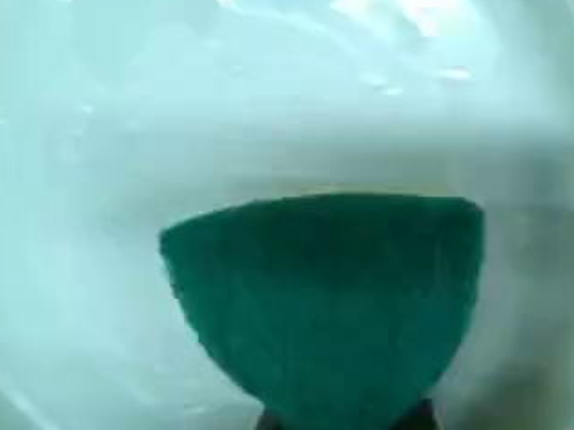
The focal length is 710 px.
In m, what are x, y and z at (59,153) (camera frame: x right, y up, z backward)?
(-0.054, 0.015, -0.181)

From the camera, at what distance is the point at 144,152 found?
17.6 cm

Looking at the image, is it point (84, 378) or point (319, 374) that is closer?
point (319, 374)

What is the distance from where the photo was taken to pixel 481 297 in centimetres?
16.3

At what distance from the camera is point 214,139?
0.564ft

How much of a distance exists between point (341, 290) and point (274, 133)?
0.163ft

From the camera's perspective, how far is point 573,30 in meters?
0.138

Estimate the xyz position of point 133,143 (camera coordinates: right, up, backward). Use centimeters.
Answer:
(-3.6, 1.7, -17.7)

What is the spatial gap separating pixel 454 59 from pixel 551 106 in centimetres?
2.4

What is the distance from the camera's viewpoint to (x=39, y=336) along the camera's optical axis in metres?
0.190

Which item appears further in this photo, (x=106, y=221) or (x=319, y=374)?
(x=106, y=221)

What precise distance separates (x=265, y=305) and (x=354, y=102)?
5.4cm

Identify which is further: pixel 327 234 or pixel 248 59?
pixel 248 59

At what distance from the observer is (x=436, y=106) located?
0.158 meters

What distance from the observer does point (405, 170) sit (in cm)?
16.3

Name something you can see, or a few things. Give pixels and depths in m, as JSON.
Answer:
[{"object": "sponge", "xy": [321, 310], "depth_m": 0.133}, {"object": "IKEA plate", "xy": [26, 50], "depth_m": 0.177}]

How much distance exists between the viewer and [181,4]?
6.58 inches
